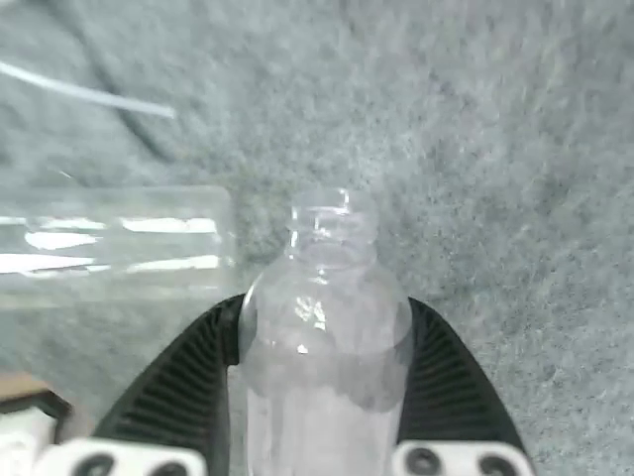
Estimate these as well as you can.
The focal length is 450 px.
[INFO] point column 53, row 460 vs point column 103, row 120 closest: point column 53, row 460
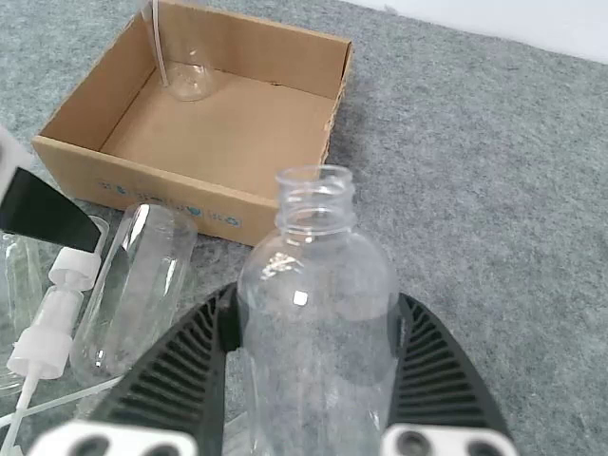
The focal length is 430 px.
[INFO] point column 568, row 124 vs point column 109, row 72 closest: point column 109, row 72
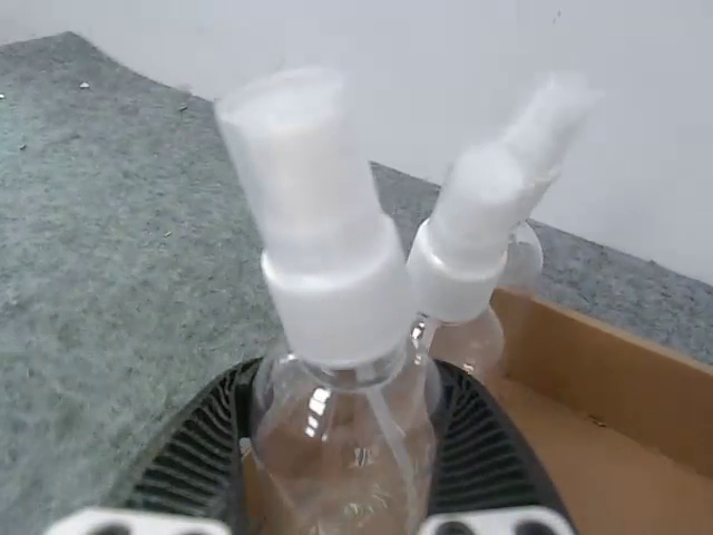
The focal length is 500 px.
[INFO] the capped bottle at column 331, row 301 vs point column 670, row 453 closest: capped bottle at column 331, row 301
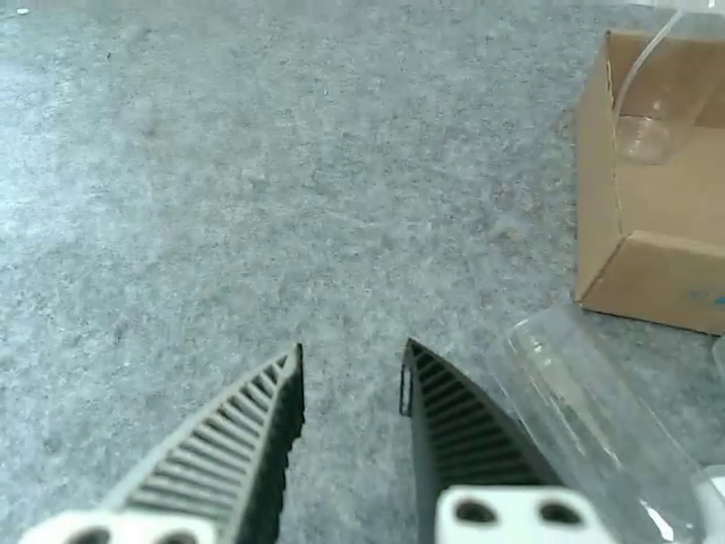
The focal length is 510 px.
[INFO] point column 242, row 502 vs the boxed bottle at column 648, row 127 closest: point column 242, row 502
